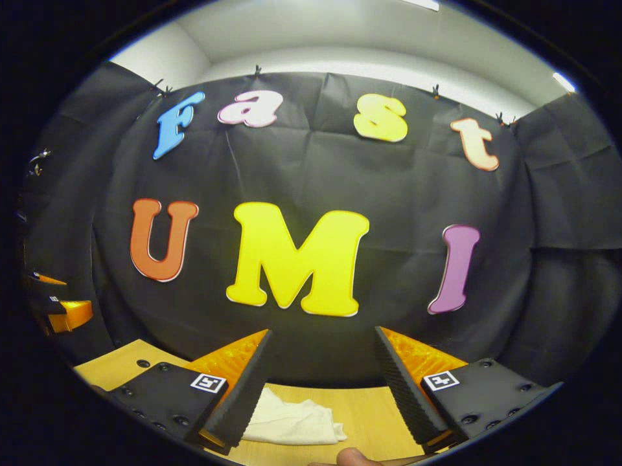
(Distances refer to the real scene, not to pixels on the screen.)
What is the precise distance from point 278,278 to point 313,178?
1.034ft

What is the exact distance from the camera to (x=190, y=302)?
0.504 metres

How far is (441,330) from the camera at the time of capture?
469mm

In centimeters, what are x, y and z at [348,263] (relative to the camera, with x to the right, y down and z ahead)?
(9.3, 8.7, 50.5)

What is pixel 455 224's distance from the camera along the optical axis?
19.73 inches

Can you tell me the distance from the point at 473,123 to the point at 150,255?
132.3 cm

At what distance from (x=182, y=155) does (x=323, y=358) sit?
32.24 inches

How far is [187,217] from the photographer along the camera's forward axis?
0.530 metres

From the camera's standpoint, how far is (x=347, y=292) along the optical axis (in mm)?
496

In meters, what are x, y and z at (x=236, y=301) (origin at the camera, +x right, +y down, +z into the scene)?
(-0.203, 0.209, 0.507)

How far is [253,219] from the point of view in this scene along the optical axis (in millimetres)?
535

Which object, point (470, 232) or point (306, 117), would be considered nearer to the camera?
point (470, 232)

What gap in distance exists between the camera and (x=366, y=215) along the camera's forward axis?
0.523 meters

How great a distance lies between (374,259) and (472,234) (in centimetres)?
33.8

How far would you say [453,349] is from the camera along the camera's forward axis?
17.94 inches

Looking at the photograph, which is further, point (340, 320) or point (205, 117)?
point (205, 117)

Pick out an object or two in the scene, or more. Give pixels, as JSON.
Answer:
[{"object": "bunched wad", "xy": [292, 422]}]
